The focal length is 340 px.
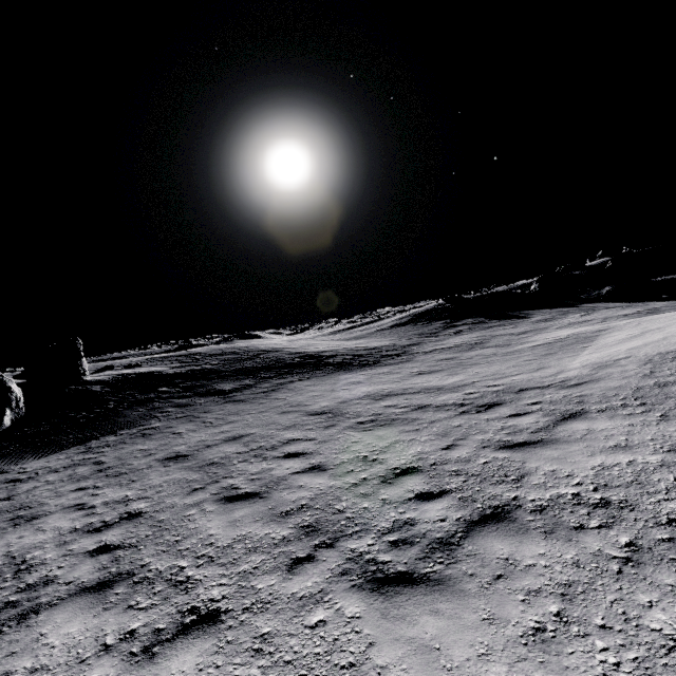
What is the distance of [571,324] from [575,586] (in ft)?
69.0

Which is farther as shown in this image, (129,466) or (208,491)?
(129,466)

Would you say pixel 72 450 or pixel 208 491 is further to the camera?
pixel 72 450

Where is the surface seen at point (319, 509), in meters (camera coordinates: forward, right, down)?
(5.97, -0.33, 3.03)

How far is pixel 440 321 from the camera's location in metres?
33.2

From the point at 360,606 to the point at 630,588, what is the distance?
8.71 feet

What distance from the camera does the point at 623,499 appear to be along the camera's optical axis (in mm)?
4426

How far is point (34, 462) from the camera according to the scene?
1244 cm

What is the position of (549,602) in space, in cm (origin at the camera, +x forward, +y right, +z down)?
(330, 207, 259)

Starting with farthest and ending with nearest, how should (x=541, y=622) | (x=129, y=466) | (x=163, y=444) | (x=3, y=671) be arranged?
(x=163, y=444), (x=129, y=466), (x=3, y=671), (x=541, y=622)

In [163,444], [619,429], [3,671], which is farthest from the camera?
[163,444]

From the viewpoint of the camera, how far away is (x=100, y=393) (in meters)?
19.5

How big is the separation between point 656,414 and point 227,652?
26.7ft

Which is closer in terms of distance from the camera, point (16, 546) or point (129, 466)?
point (16, 546)

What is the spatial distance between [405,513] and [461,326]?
25.5 metres

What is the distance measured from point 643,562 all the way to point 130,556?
7109mm

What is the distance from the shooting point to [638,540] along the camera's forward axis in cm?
375

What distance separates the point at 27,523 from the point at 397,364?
1493cm

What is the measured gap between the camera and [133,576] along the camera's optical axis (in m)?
5.12

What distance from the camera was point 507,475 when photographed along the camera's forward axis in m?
5.71

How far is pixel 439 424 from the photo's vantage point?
8922 millimetres

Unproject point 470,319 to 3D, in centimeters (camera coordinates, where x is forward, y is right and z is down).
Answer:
(3148, 1235, -172)

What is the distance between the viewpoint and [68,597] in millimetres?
4922
